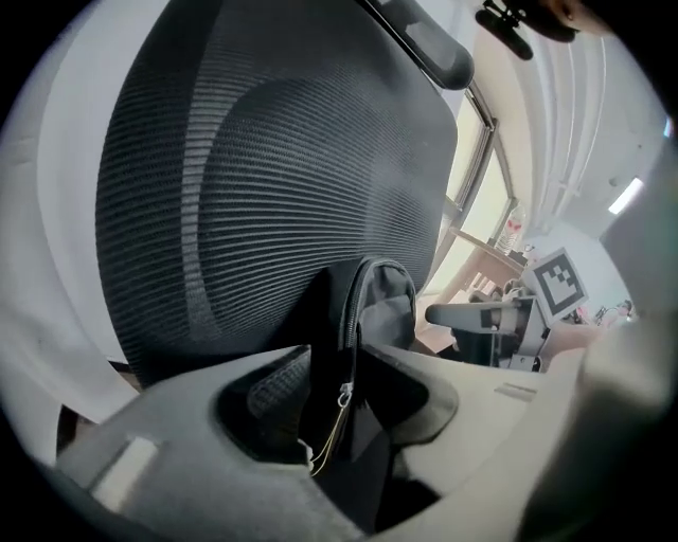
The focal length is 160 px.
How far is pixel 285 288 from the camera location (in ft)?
0.395

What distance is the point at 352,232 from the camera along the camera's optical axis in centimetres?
14.3

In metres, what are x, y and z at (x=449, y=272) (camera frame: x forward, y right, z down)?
(1.444, 1.141, 0.031)

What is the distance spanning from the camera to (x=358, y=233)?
0.487 feet

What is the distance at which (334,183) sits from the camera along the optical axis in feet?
0.377

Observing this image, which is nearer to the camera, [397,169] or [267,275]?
[267,275]

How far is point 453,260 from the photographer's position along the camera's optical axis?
52.39 inches

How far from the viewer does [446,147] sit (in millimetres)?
242

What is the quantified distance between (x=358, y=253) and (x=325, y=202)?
0.061 meters

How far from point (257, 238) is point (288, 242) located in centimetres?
2.1

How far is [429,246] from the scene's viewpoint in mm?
283

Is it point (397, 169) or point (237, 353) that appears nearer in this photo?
point (237, 353)

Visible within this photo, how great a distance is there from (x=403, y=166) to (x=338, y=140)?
0.350 ft

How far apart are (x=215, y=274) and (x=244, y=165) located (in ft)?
0.204

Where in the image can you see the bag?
(366, 306)

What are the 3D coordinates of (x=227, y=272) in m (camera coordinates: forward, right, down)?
(0.081, -0.064, 0.002)

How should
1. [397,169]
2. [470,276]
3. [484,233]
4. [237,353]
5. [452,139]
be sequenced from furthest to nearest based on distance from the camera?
1. [484,233]
2. [470,276]
3. [452,139]
4. [397,169]
5. [237,353]

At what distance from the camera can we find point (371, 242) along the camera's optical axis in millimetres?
165
